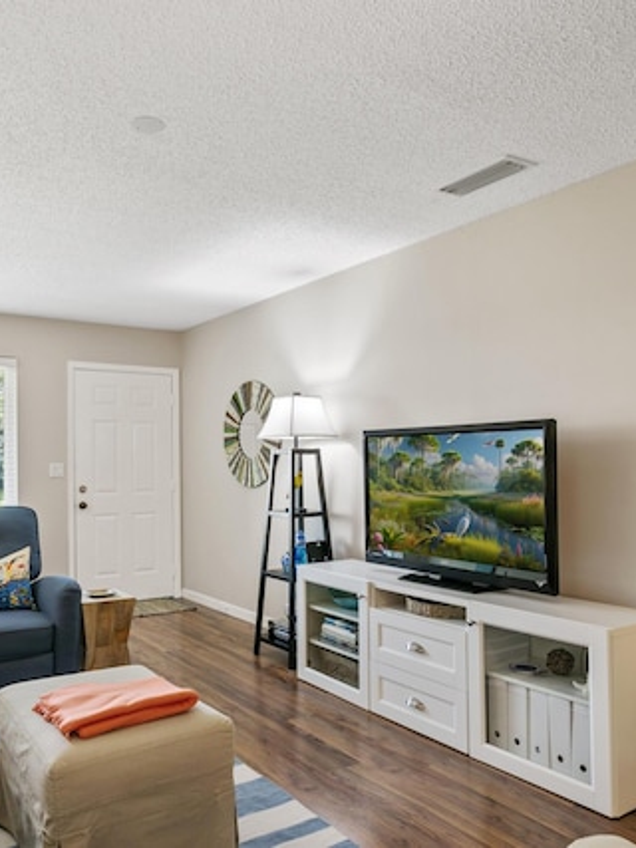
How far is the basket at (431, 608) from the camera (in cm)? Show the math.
Edge pixels: (404, 604), (465, 615)
Actual span ≈ 27.7 cm
Span in the image = √((465 − 404)² + (615 − 604)²) = 62 px
Focal length ≈ 720 px
Distance = focal length × actual span / span in the image = 720 × 27.7 / 62 = 321.7 cm
